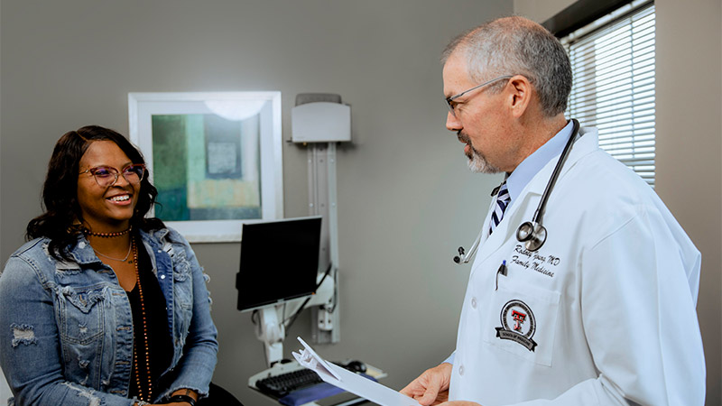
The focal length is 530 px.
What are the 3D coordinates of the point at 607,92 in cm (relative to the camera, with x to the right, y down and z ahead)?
(113, -51, 244)

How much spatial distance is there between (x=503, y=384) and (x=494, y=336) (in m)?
0.09

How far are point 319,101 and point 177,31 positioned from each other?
2.83 ft

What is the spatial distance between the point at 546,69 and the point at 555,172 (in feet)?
0.74

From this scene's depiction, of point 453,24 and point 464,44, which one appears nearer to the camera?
point 464,44

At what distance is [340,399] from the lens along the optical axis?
2221 millimetres

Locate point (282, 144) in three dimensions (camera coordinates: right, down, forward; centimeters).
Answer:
(-43, -31, 288)

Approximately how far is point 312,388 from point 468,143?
1.43 m

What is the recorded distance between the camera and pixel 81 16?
278cm

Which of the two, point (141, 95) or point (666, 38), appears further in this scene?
point (141, 95)

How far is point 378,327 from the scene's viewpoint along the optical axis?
3.02m

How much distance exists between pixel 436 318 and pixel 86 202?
78.8 inches

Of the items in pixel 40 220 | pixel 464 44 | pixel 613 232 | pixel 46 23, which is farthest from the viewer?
pixel 46 23

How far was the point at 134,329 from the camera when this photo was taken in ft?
5.37

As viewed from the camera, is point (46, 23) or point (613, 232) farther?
point (46, 23)

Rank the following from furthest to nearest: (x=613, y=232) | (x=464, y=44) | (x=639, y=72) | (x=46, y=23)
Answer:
(x=46, y=23), (x=639, y=72), (x=464, y=44), (x=613, y=232)

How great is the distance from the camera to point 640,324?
0.83 m

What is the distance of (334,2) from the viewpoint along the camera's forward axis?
289 centimetres

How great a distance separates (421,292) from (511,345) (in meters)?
2.04

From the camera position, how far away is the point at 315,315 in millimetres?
2936

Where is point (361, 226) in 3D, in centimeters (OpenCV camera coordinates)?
(0, 13, 297)

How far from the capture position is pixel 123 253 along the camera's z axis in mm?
1766

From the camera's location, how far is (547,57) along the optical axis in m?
1.09
